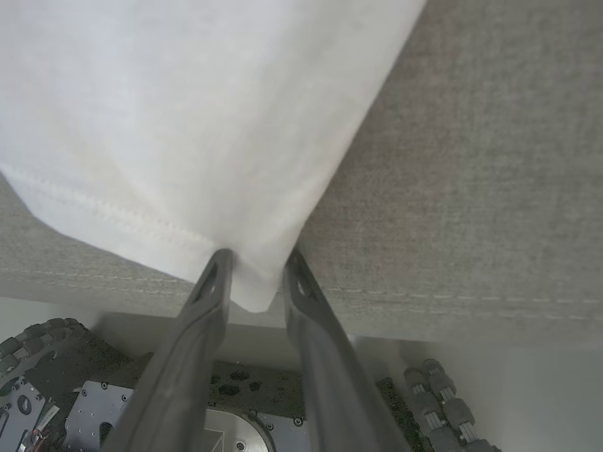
Work out how far the spot at (512, 41) is from the camera's viewpoint. (Unit: cm) Use a full sentence.
The spot at (512, 41) appears at a camera distance of 6.5 cm.

Work out how far the spot at (450, 37) is from the camera's viewpoint. (Unit: cm) Use a full sentence.
The spot at (450, 37) appears at a camera distance of 6.6 cm.

Work out how far the spot at (531, 27) is from the camera's viewpoint. (Unit: cm) Use a full sentence.
The spot at (531, 27) appears at a camera distance of 6.4 cm.

Work out how far the spot at (487, 17) is from the camera's viewpoint. (Unit: cm) Use a full sentence.
The spot at (487, 17) appears at a camera distance of 6.4 cm.

Work out how far the spot at (461, 51) is from the camera's viewpoint. (Unit: cm) Use a full sentence.
The spot at (461, 51) appears at a camera distance of 6.7 cm.

